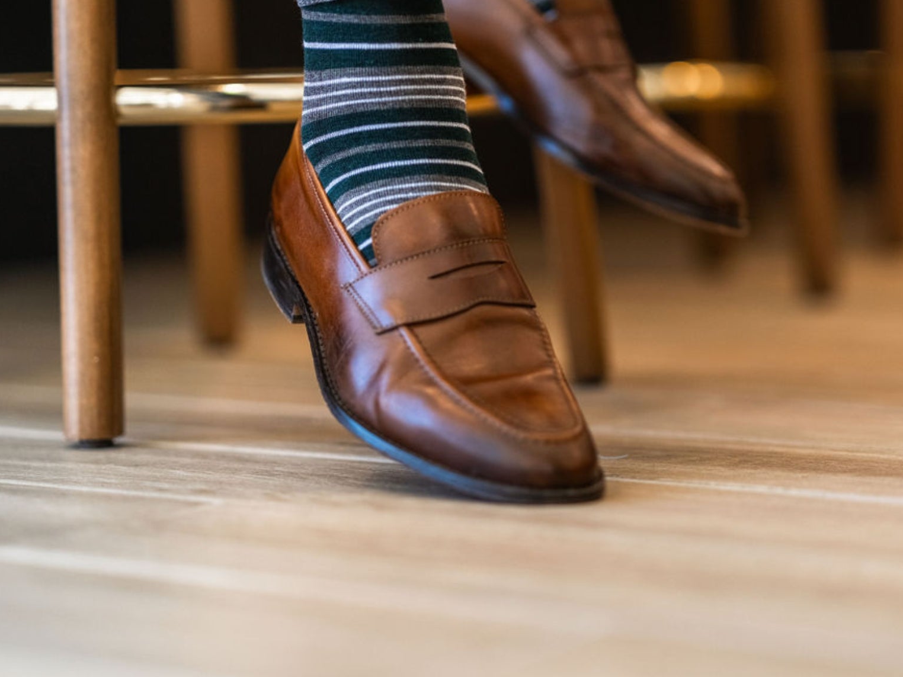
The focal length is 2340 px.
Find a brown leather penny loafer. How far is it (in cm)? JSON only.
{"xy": [429, 340], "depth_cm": 123.1}
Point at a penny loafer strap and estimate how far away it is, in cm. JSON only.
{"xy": [439, 284], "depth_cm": 124.0}
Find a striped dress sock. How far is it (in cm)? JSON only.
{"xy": [384, 106], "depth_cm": 128.1}
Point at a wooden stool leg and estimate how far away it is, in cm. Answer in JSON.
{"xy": [796, 15], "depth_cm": 231.0}
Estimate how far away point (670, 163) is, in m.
1.524
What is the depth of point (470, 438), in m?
1.192
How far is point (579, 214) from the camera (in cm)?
169.2
